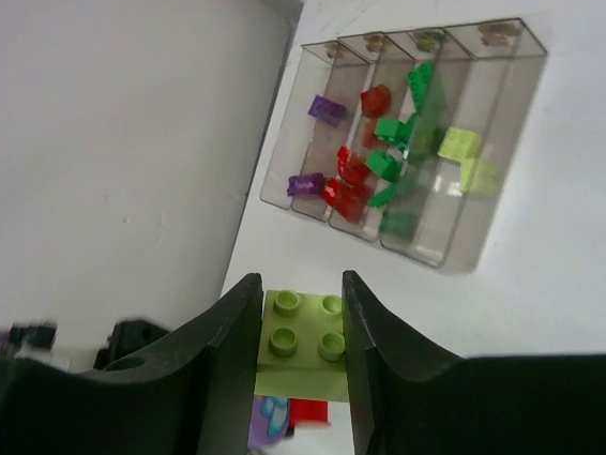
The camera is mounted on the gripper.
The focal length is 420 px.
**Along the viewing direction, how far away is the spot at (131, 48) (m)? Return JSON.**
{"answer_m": 0.665}

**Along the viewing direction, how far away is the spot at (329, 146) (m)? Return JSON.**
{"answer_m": 0.561}

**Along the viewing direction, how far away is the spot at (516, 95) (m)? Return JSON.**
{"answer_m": 0.372}

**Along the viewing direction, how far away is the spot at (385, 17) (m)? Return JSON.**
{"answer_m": 0.562}

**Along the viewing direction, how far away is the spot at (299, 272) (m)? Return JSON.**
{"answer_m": 0.603}

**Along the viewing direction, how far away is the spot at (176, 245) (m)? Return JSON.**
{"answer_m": 0.780}

